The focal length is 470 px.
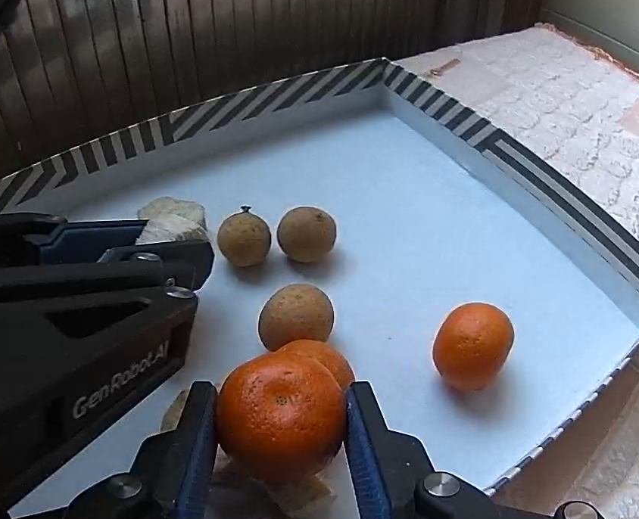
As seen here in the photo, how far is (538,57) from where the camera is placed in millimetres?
420

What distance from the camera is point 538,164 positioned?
214 millimetres

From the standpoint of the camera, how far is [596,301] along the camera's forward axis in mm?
197

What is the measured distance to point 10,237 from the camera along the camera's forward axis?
12.1cm

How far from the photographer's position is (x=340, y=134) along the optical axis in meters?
0.276

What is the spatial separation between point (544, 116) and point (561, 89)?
7.4 cm

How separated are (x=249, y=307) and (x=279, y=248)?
1.36 inches

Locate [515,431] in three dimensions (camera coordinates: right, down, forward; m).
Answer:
(0.074, 0.062, 0.154)

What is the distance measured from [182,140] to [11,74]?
0.543 ft

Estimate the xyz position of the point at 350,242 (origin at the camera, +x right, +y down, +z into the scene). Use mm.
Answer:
(14, -8, 215)

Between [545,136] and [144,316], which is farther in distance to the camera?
[545,136]

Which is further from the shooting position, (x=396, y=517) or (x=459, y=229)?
(x=459, y=229)

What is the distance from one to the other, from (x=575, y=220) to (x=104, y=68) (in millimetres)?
341

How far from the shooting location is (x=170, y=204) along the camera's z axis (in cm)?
20.4

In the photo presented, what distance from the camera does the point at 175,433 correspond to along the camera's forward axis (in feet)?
0.296

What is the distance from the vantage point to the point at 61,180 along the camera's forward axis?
0.688 feet

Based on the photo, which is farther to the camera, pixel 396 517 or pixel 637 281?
pixel 637 281

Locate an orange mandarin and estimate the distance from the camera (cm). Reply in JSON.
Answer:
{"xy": [281, 415], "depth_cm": 10.1}
